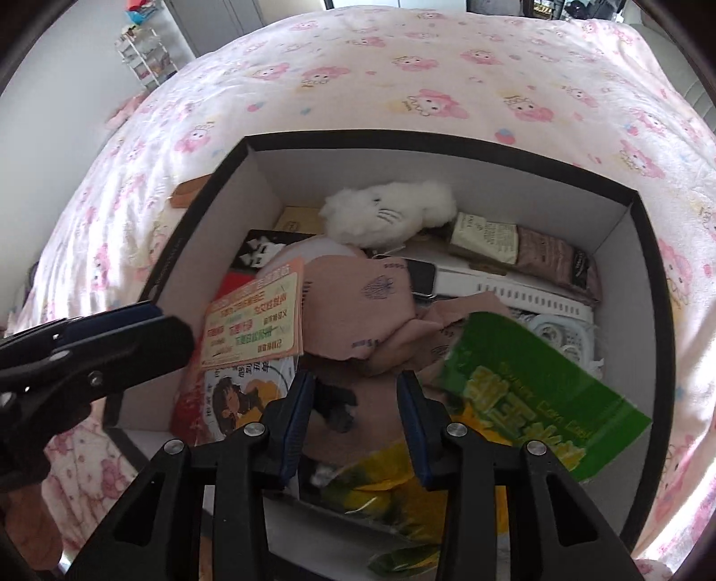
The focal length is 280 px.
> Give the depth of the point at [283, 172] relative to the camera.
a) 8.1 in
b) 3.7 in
a
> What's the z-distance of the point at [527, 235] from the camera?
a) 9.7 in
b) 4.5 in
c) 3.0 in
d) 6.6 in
d
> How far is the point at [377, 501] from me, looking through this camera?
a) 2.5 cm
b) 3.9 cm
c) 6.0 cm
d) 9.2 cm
d
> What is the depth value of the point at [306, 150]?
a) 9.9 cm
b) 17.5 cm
b
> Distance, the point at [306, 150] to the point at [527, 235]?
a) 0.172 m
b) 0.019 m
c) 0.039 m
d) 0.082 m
a
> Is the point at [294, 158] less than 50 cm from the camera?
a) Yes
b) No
a
